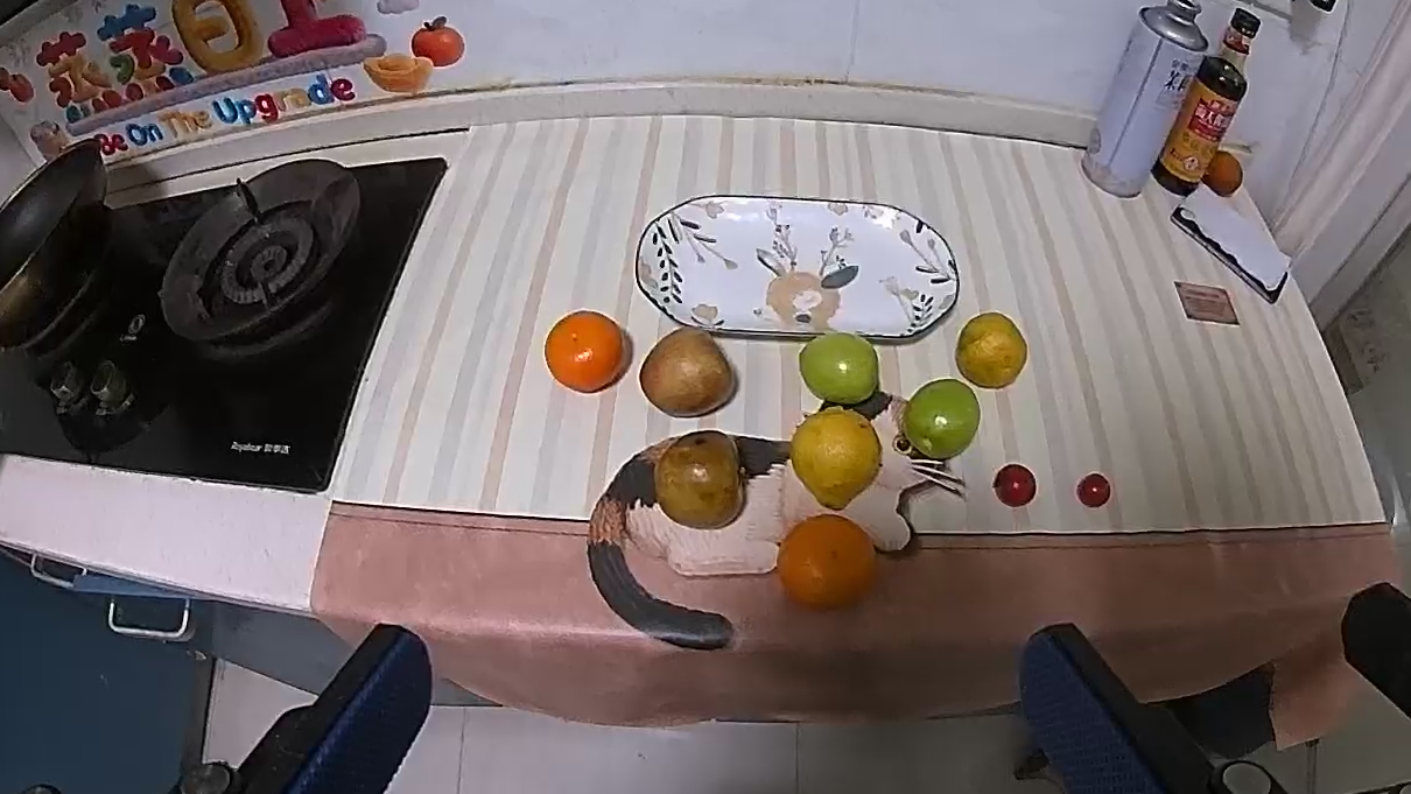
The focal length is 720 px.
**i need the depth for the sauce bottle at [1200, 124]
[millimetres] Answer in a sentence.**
Along the camera's viewing axis, the sauce bottle at [1200, 124] is 610 millimetres out.

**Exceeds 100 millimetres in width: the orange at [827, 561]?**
No.

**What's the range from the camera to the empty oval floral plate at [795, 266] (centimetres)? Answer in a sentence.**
The camera sees the empty oval floral plate at [795, 266] at a depth of 62.0 centimetres.

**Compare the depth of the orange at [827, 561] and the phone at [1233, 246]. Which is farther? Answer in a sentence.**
Comparing the phone at [1233, 246] and the orange at [827, 561], the more distant object is the phone.

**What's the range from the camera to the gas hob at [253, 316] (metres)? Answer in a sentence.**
Measured from the camera, the gas hob at [253, 316] is 0.562 metres away.

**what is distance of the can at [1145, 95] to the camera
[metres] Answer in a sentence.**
Seen from the camera, the can at [1145, 95] lies at a depth of 0.578 metres.

